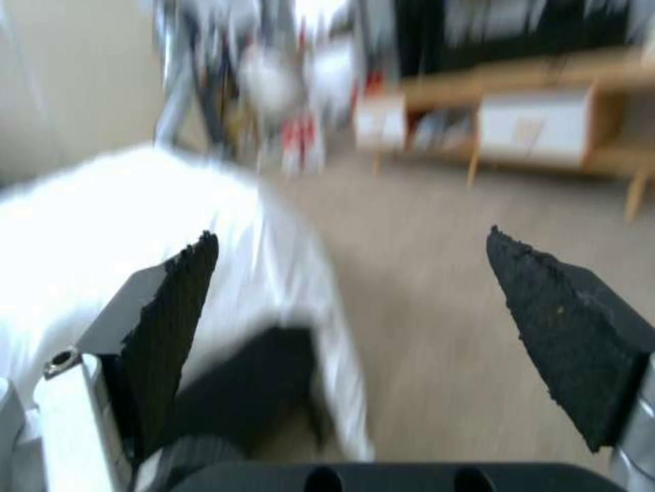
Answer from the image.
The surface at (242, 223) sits 23.0 inches from the camera.
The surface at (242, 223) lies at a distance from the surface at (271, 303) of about 4.6 inches.
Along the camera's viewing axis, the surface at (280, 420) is 36.1 inches out.
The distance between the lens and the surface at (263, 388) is 28.1 inches.
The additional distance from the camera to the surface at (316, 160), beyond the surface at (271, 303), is 90.2 inches.
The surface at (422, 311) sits 44.1 inches from the camera.
